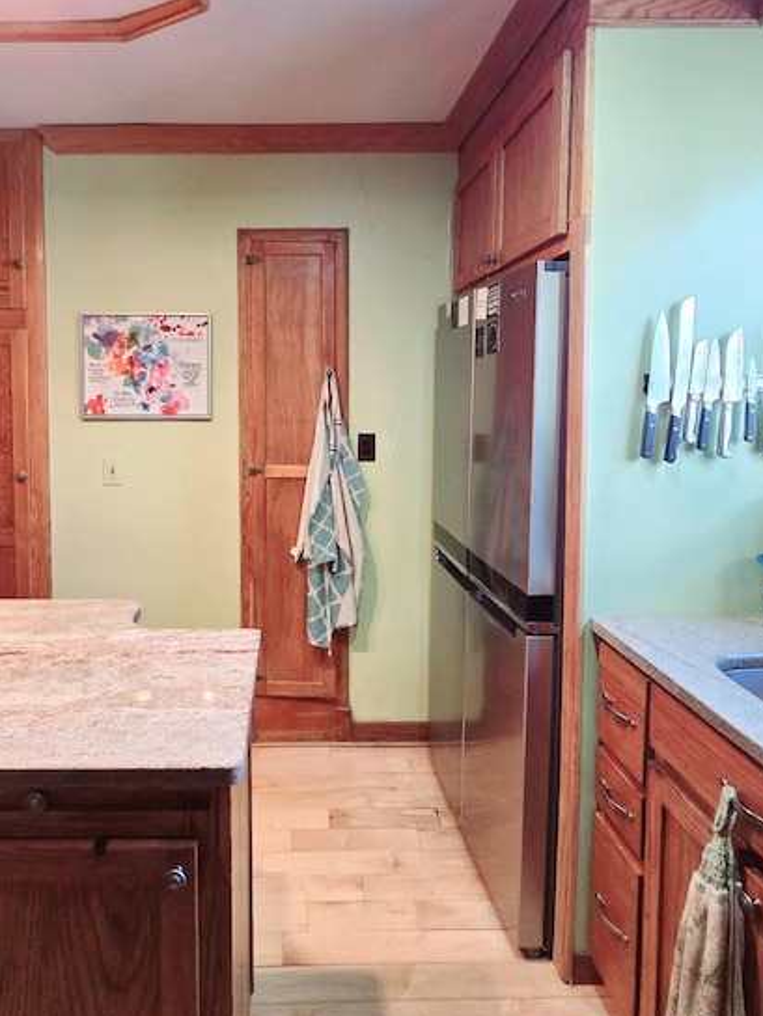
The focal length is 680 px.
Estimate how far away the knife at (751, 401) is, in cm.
157.2
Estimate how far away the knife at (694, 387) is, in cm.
157.1
